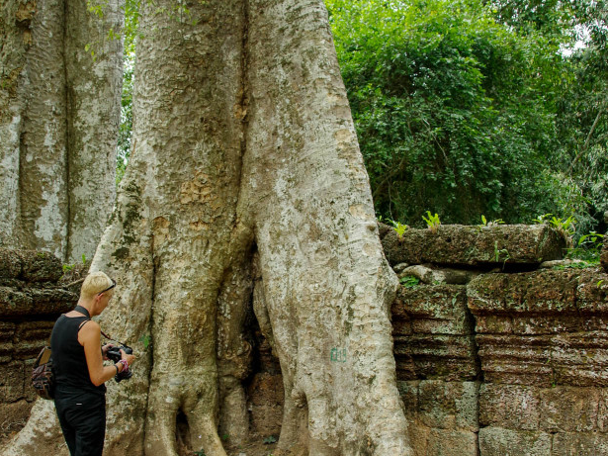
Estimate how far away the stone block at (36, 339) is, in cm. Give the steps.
Edge pixels: (34, 320), (34, 359)
Real size ≈ 25.2 cm
Size in pixels = 359 − 320 = 39 px
Focal length ≈ 660 px
Distance = focal length × real size / size in pixels = 660 × 25.2 / 39 = 426.5 cm
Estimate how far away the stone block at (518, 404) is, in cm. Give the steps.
Edge pixels: (479, 403), (540, 409)
Real size ≈ 34.3 cm
Size in pixels = √((540 − 479)² + (409 − 403)²) = 61 px
Distance = focal length × real size / size in pixels = 660 × 34.3 / 61 = 371.1 cm
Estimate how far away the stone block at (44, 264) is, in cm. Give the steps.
Edge pixels: (21, 272), (62, 272)
Real size ≈ 27.2 cm
Size in pixels = 62 − 21 = 41 px
Distance = focal length × real size / size in pixels = 660 × 27.2 / 41 = 437.9 cm
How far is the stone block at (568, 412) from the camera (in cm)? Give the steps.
Edge pixels: (539, 409), (607, 409)
Real size ≈ 35.6 cm
Size in pixels = 607 − 539 = 68 px
Distance = focal length × real size / size in pixels = 660 × 35.6 / 68 = 345.5 cm
